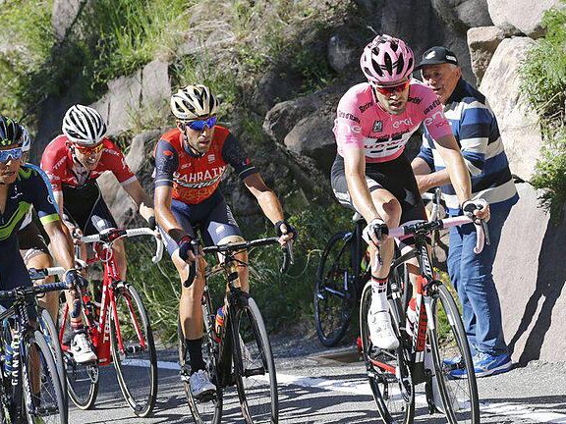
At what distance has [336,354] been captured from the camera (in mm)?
19609

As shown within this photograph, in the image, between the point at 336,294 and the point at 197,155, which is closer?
the point at 197,155

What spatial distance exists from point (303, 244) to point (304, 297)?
6.28 ft

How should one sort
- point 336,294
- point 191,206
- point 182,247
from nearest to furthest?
point 182,247 → point 191,206 → point 336,294

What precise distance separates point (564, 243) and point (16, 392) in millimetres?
5827

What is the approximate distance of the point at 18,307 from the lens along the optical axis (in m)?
13.1

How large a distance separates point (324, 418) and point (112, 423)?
1.84m

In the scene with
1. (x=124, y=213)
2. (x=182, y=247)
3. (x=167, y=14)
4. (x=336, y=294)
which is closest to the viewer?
(x=182, y=247)

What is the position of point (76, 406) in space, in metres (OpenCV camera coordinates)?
(-1.61, 1.52, 17.07)

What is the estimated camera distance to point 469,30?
72.1ft

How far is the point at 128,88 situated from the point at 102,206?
12914 millimetres

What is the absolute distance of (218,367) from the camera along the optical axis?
1389 centimetres

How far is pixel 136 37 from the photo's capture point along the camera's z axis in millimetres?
32691

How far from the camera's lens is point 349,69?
27.7 meters

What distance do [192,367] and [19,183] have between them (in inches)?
73.6

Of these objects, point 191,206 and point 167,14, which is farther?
point 167,14

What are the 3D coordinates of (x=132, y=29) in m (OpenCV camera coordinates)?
(-2.31, -2.80, 33.69)

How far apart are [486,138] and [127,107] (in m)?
14.3

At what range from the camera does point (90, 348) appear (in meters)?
16.3

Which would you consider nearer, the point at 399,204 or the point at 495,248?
the point at 399,204

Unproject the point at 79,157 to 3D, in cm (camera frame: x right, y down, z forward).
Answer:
(-163, -43, 1752)

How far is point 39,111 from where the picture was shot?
1370 inches

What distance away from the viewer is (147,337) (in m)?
15.6
